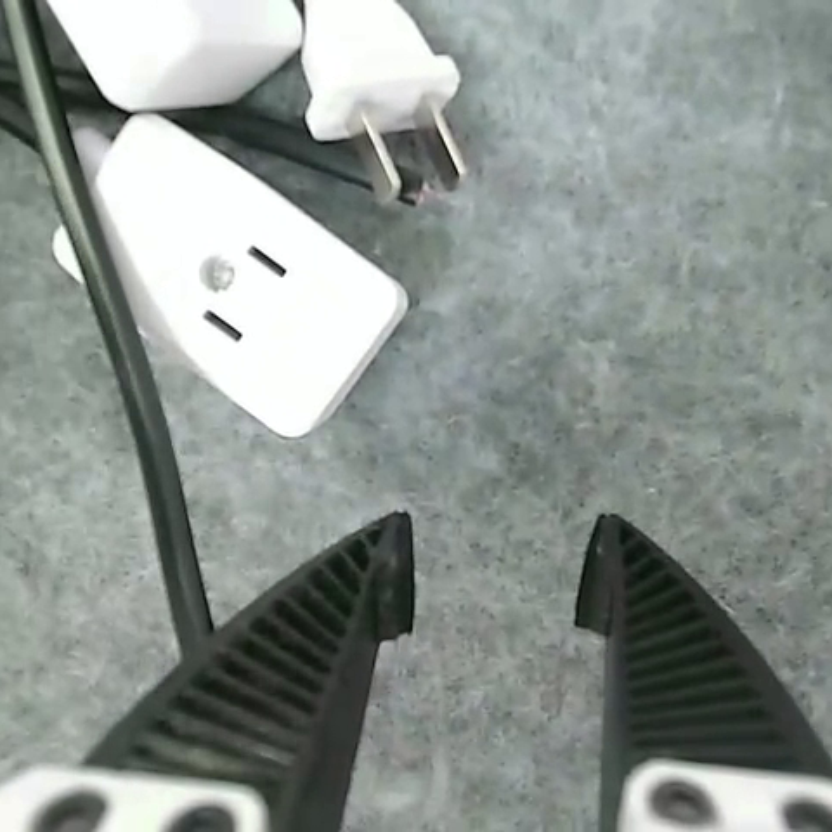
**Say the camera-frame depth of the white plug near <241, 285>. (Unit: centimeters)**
Depth: 12.2 cm.

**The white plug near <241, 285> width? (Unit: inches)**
It's about 1.2 in across.

